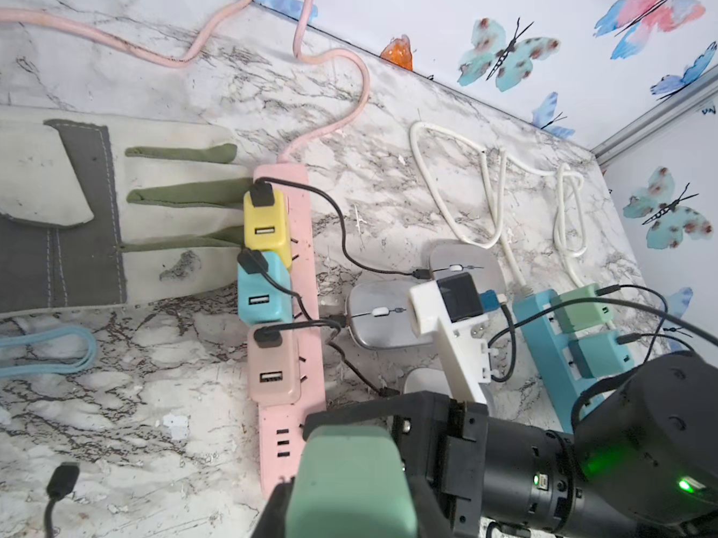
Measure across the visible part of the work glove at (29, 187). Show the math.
Actual span: about 13.5 cm
Edges: (18, 313), (37, 109)
Span in pixels = sqrt((37 - 18)^2 + (313 - 109)^2) = 205 px
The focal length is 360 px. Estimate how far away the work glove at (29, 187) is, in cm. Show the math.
Distance = focal length * actual span / span in pixels = 360 * 13.5 / 205 = 23.7 cm
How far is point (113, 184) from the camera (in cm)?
25.5
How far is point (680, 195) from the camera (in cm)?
66.3
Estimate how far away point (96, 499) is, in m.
0.202
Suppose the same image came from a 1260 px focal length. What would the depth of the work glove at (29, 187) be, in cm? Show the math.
Distance = focal length * actual span / span in pixels = 1260 * 13.5 / 205 = 83.0 cm
